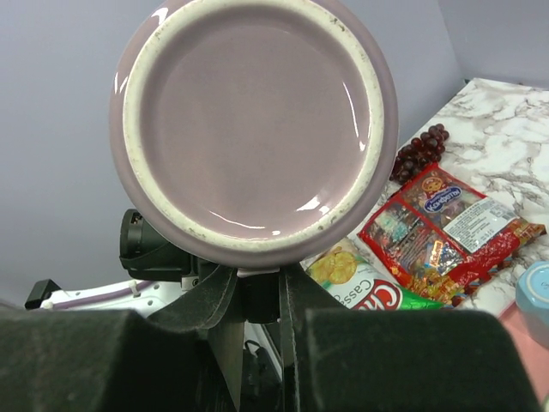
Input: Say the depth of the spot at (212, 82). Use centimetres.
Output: The depth is 9.7 centimetres.
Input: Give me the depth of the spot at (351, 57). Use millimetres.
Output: I'd say 93 millimetres.
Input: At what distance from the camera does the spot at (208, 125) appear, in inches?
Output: About 3.9 inches from the camera.
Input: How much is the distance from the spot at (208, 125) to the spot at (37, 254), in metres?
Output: My estimate is 0.676 metres.
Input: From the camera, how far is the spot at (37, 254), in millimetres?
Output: I'd say 615 millimetres.
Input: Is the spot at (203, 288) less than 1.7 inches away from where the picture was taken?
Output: No.
